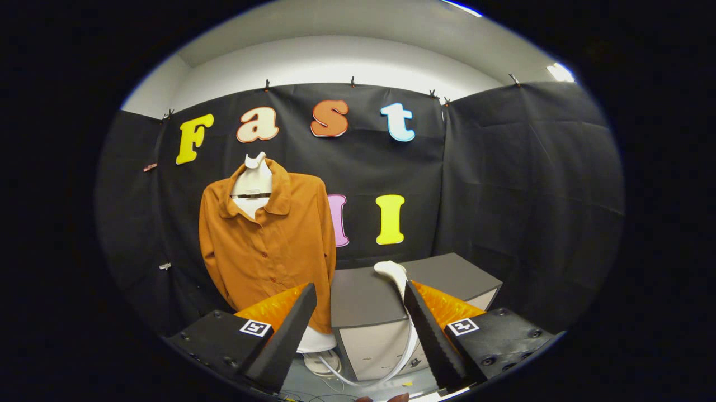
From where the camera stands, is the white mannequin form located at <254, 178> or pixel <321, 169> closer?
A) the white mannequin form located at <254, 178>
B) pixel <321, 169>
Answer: A) the white mannequin form located at <254, 178>
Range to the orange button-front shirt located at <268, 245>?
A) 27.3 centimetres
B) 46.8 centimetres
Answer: B) 46.8 centimetres
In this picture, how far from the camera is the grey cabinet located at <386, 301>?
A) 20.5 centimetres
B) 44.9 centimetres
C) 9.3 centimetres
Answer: B) 44.9 centimetres
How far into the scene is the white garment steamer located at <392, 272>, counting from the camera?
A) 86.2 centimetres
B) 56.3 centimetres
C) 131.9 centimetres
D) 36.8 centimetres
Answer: B) 56.3 centimetres
